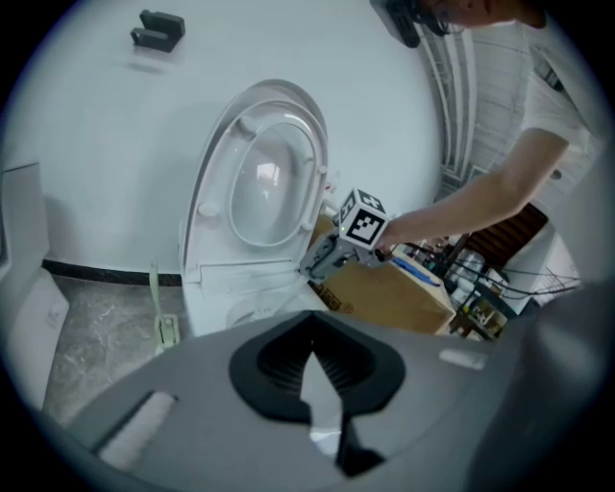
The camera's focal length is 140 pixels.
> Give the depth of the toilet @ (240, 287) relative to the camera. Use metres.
Maybe 0.351 metres.
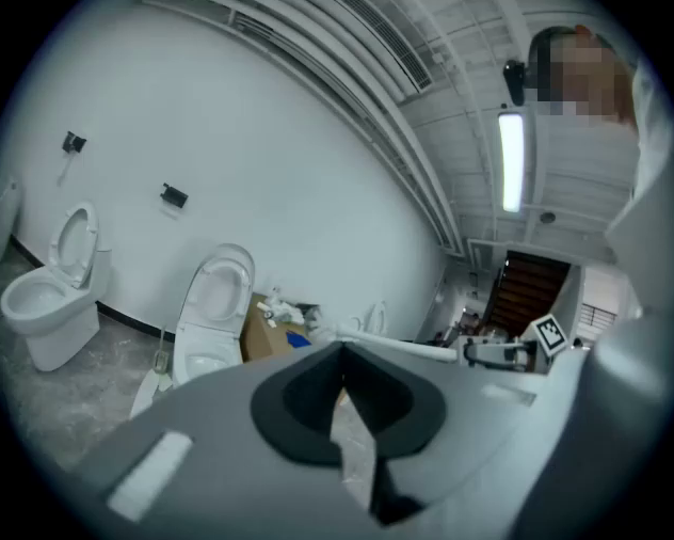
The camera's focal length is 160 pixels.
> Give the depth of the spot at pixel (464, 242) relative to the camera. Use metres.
Maybe 2.965 metres.
